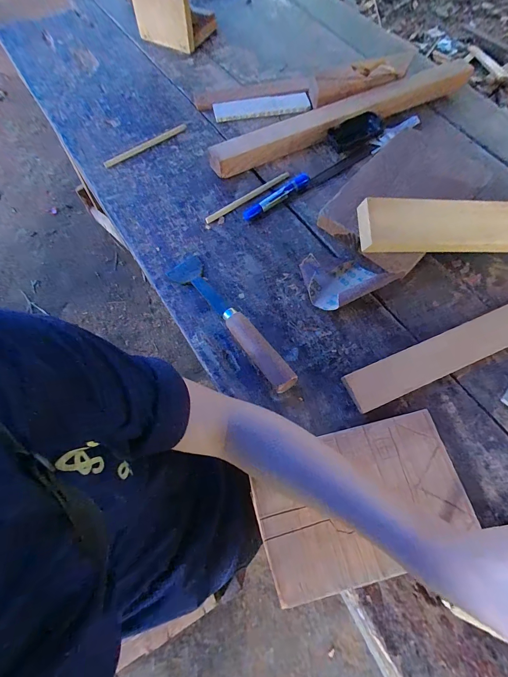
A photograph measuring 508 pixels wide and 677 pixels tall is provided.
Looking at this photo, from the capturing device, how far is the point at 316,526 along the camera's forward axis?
0.353 metres

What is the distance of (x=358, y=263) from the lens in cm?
50.3

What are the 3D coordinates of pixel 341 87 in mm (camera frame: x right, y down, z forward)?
(172, -494, 633)

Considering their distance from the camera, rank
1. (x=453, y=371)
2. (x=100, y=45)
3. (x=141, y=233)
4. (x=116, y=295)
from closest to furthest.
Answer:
(x=453, y=371)
(x=141, y=233)
(x=100, y=45)
(x=116, y=295)

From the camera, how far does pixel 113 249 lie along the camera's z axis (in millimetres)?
1413

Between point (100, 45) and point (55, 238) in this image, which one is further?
point (55, 238)

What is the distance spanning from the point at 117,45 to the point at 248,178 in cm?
52.6

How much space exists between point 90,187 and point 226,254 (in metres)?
0.313

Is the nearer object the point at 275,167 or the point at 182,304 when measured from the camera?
the point at 182,304

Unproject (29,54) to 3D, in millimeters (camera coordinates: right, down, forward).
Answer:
(-590, -747, 849)

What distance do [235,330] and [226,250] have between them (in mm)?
157

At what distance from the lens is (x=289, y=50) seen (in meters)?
0.743

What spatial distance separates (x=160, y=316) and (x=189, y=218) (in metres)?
0.817

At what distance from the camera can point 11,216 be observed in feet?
5.025

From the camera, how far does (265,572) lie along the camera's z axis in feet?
3.041

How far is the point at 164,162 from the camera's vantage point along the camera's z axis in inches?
24.17

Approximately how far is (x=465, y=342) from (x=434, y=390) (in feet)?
0.252

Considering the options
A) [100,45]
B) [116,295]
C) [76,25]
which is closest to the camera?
[100,45]

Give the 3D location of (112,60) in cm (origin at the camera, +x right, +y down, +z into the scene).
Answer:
(-33.8, -66.4, 76.9)

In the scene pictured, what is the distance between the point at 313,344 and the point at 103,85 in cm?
77.1

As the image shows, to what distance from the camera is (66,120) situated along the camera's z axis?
699mm

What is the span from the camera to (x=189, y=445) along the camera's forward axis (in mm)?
315

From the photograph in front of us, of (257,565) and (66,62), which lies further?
(257,565)
